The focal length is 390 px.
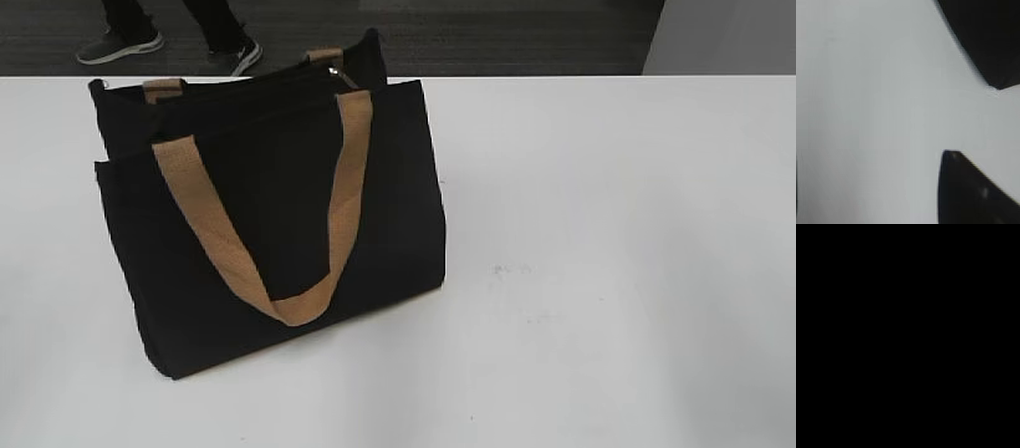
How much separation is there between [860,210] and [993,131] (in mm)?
128

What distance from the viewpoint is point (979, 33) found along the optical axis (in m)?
0.324

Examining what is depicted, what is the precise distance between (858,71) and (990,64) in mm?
111

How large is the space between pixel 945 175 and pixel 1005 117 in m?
0.245

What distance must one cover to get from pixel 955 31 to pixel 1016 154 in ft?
0.382

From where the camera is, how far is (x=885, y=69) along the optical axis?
0.345 m

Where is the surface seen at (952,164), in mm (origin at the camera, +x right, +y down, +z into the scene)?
(12, 14, 109)

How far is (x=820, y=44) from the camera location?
0.344 metres

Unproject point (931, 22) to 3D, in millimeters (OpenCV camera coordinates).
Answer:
(22, -82, 360)

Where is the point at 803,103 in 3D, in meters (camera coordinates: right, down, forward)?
(-0.090, -0.007, 0.331)

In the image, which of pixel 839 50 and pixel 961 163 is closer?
pixel 961 163

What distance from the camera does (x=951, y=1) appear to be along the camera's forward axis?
1.109ft

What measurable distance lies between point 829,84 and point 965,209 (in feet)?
0.845

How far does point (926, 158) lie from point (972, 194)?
0.237 meters

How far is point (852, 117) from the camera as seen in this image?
332 millimetres

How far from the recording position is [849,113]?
332mm

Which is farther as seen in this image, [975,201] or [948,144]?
[948,144]

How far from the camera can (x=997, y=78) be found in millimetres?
334

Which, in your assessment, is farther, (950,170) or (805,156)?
(805,156)

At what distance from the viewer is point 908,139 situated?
333 mm

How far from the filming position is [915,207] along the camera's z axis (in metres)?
0.320
